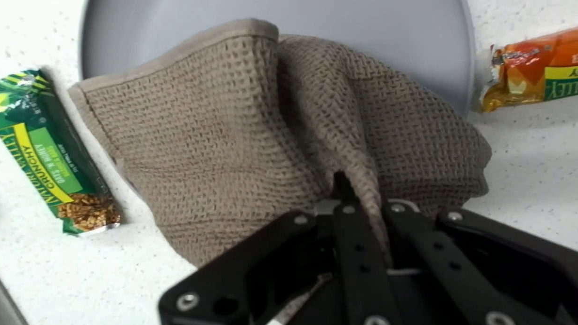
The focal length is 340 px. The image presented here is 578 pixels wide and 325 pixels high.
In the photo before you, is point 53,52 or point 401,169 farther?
point 53,52

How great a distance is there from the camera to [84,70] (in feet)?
0.76

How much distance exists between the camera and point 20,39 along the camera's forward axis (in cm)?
23.9

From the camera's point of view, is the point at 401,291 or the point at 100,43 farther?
the point at 100,43

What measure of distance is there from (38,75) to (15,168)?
0.09 metres

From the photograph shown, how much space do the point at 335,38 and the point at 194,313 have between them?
0.20m

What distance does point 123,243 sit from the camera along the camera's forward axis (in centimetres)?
31.5

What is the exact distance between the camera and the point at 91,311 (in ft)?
1.16

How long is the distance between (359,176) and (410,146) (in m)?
0.05

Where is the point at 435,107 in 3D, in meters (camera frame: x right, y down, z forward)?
(0.073, -0.028, 0.170)

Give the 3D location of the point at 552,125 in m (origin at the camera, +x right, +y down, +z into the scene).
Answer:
(0.198, -0.028, 0.257)

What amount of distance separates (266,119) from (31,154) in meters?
0.20

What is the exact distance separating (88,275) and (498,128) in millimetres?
383

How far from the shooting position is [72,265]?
328 mm

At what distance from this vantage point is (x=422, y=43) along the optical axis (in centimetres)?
22.7

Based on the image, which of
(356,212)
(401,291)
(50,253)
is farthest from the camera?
(50,253)

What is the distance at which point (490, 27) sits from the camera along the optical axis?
0.23 metres

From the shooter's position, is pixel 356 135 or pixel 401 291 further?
pixel 356 135

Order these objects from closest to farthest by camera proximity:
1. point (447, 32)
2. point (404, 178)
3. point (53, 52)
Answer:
point (404, 178), point (447, 32), point (53, 52)

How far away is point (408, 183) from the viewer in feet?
0.55

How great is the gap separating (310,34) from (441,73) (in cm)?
9.3

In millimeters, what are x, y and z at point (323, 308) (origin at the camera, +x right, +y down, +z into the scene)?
(8, 35, 83)

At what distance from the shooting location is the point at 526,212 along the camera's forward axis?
29.0cm
